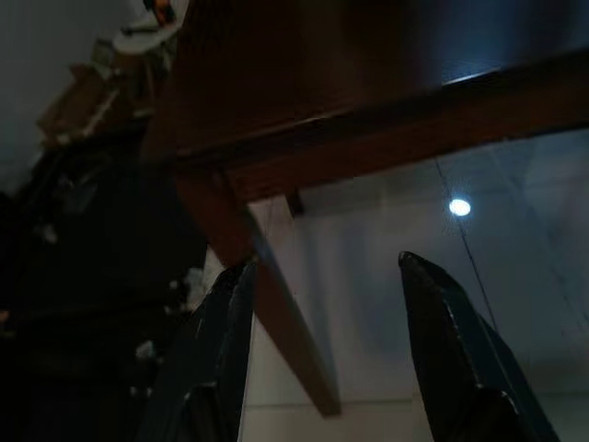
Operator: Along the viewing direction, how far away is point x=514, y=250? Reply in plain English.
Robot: That's 890 millimetres.
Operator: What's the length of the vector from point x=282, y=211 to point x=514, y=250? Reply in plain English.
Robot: Around 636 millimetres.
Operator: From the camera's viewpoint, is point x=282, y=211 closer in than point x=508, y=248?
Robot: No
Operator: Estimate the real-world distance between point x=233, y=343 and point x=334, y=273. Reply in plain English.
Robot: Close to 889 millimetres.
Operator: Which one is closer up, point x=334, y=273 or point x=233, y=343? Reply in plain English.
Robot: Point x=233, y=343 is nearer the lens.
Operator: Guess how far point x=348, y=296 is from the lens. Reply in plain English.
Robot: About 901 millimetres from the camera.
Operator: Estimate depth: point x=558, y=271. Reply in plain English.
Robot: Roughly 830 millimetres from the viewpoint.
